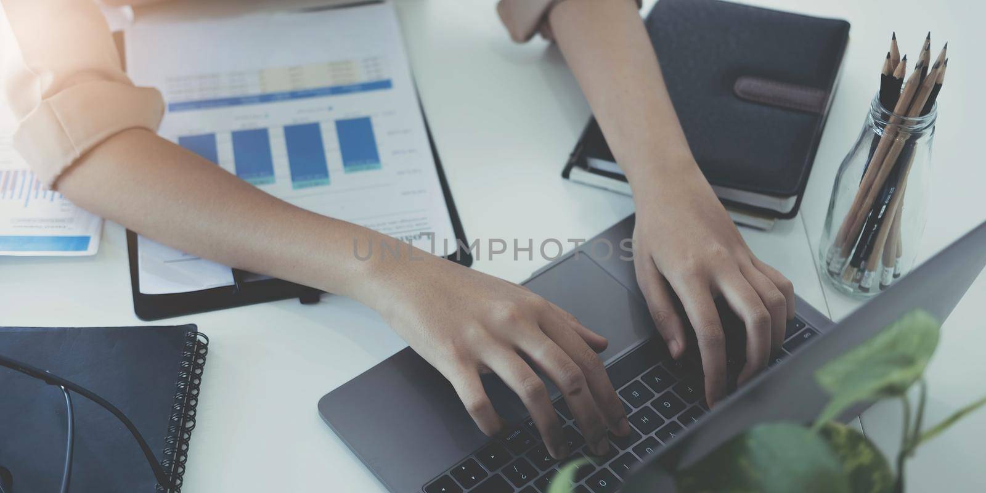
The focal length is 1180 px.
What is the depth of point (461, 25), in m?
1.113
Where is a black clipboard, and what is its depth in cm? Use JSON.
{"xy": [265, 285], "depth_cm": 86.9}
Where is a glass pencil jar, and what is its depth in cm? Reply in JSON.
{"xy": [877, 202], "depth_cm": 81.8}
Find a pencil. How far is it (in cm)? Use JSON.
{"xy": [888, 182], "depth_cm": 80.8}
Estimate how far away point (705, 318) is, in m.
0.803
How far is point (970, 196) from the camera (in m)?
0.956
